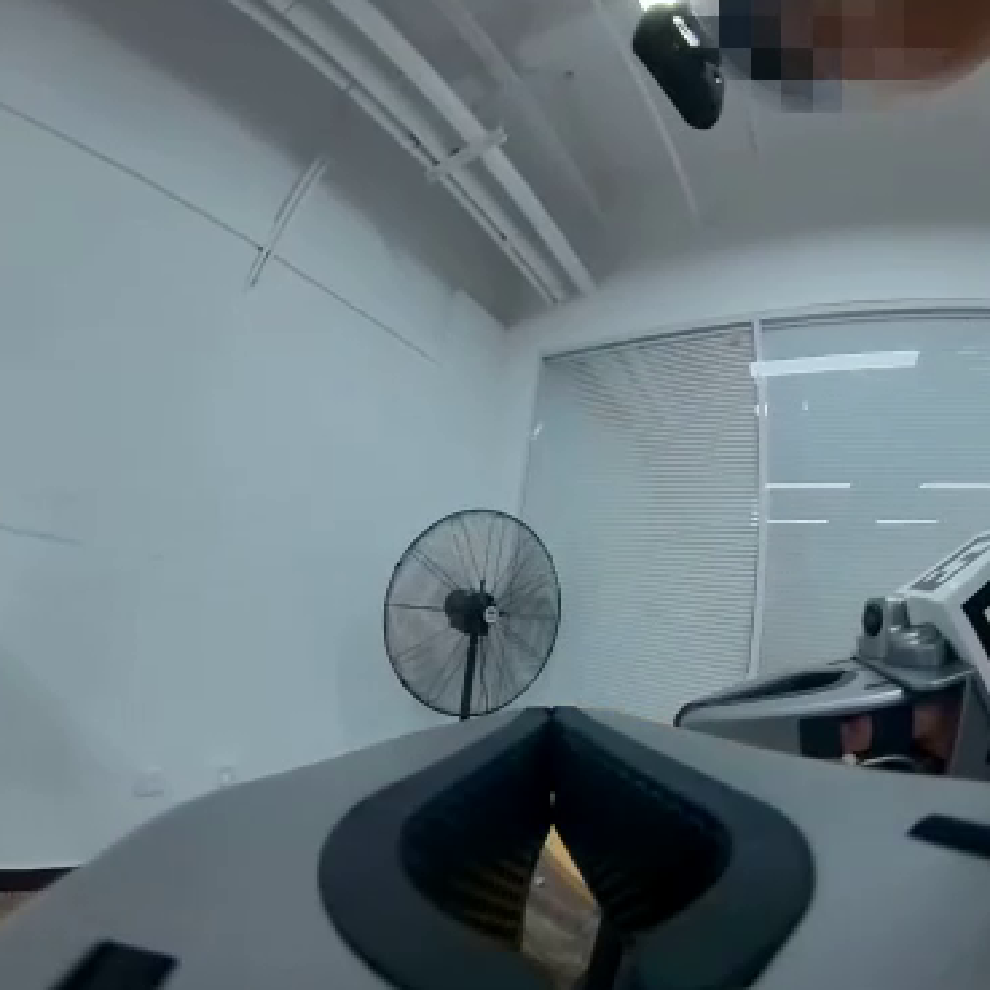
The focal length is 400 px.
1. How far back from the lens is the fan? [metres]
Approximately 1.58 m.
2. The fan width? [metres]
Around 0.66 m across.
